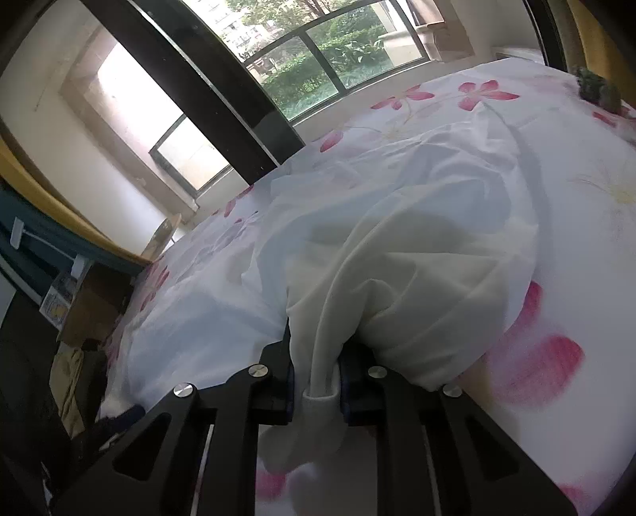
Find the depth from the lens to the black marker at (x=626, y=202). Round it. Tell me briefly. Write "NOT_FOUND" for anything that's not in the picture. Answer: NOT_FOUND
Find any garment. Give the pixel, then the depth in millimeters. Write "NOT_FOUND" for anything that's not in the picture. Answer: (x=397, y=254), 99 mm
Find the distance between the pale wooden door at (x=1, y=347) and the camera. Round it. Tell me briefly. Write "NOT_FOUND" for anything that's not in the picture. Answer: NOT_FOUND
